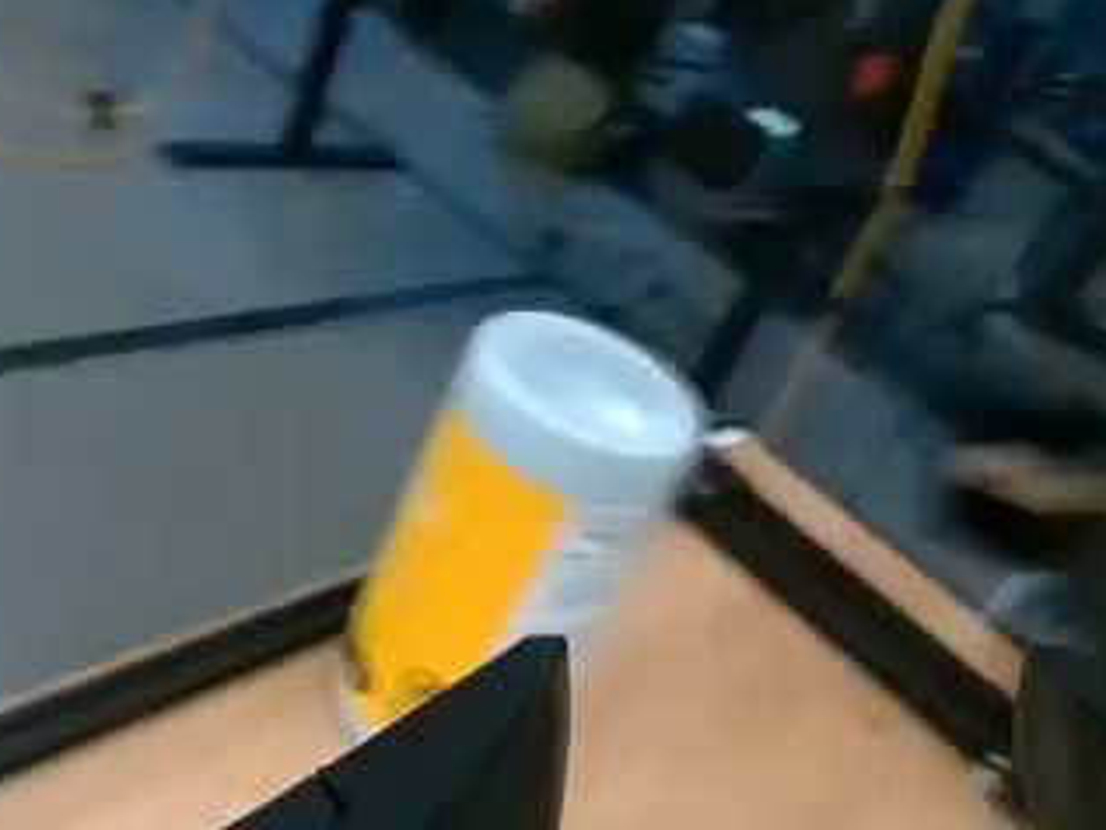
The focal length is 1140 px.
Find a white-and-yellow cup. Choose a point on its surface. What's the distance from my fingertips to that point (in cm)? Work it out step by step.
Where the fingertips would meet: at (791, 689), depth ≈ 11.0 cm
White-and-yellow cup: at (495, 516), depth ≈ 47.3 cm
Forward = object depth - fingertip depth = 47.3 - 11.0 = 36.3 cm
Right of the fingertips ≈ -9.0 cm
Down from the fingertips ≈ -0.8 cm
Total distance = √(forward² + right² + down²) = √(36.3² + (-9.0)² + (-0.8)²) = 37.4 cm
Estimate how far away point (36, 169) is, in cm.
244.4
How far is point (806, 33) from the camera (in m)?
3.16
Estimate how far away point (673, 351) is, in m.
3.22
